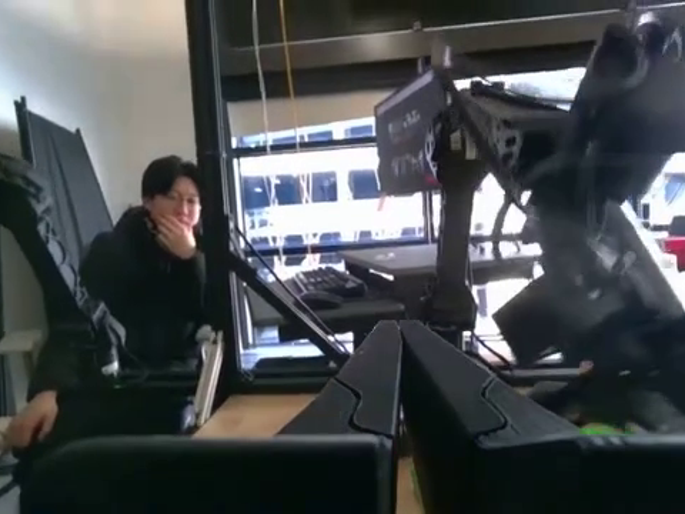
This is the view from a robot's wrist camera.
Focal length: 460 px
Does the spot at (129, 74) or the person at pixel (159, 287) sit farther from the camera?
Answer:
The spot at (129, 74)
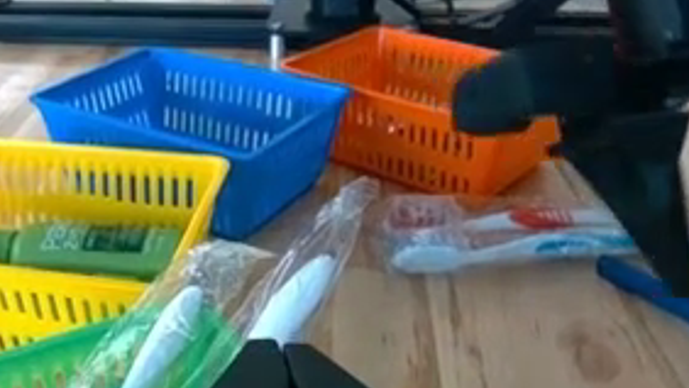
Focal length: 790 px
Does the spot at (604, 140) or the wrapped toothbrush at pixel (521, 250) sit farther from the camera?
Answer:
The wrapped toothbrush at pixel (521, 250)
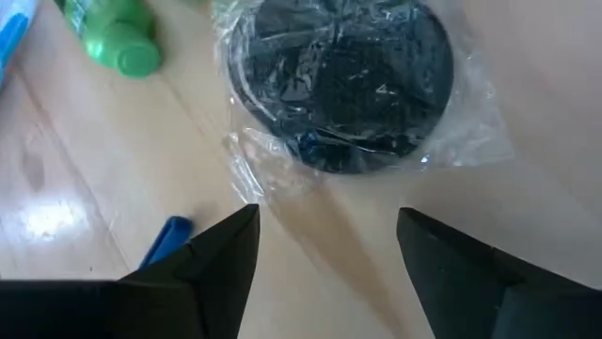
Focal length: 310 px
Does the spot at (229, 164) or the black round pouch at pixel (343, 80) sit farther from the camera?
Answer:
The spot at (229, 164)
